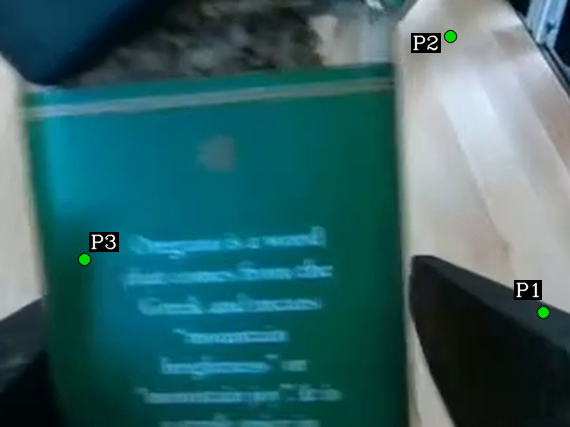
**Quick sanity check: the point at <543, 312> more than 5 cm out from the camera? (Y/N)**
Y.

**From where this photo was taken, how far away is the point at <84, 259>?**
Roughly 5.8 cm.

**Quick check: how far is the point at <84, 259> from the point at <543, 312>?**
Roughly 6.2 cm.

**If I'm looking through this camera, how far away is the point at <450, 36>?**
Roughly 43.3 cm.

